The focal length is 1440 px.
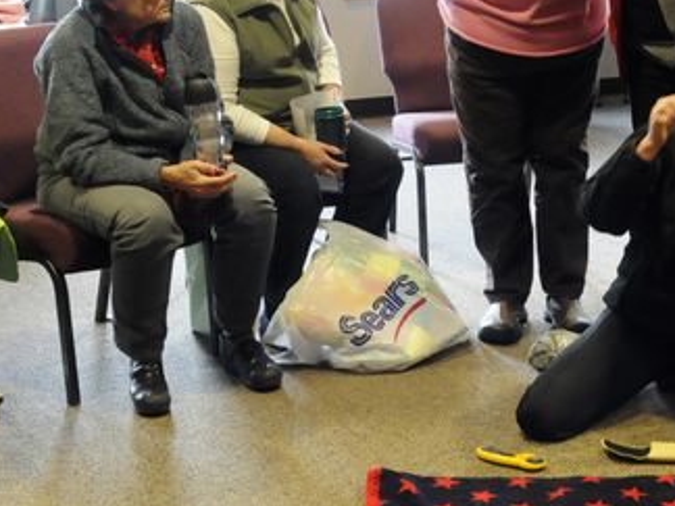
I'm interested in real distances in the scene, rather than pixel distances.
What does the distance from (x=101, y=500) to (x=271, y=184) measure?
2.94ft

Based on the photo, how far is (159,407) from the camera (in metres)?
3.11

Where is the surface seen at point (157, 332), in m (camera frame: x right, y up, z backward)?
(-0.39, -0.17, -3.14)

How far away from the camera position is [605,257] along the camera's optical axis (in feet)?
13.8

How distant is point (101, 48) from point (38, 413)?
803 millimetres

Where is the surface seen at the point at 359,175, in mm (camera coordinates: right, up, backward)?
(54, 191, -3559)

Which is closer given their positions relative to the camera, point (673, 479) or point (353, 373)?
point (673, 479)

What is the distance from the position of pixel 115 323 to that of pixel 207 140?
444mm

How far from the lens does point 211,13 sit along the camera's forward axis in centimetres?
334

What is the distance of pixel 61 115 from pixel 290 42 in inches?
24.5

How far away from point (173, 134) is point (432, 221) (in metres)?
1.68

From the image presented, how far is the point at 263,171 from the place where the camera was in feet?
10.9

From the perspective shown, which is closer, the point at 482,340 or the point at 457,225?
the point at 482,340

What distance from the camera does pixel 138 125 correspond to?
3.14 m

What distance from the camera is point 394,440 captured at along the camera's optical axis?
9.65 feet

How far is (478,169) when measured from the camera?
11.1 feet

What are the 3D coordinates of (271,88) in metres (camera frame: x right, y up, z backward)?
(-0.16, 0.39, -3.42)

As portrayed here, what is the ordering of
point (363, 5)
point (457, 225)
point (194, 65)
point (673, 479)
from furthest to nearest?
point (363, 5)
point (457, 225)
point (194, 65)
point (673, 479)

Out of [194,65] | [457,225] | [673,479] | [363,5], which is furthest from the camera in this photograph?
[363,5]

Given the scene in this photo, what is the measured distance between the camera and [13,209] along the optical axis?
10.6 ft

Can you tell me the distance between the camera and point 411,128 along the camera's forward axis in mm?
3998

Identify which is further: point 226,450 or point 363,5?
point 363,5

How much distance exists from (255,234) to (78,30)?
1.92 feet
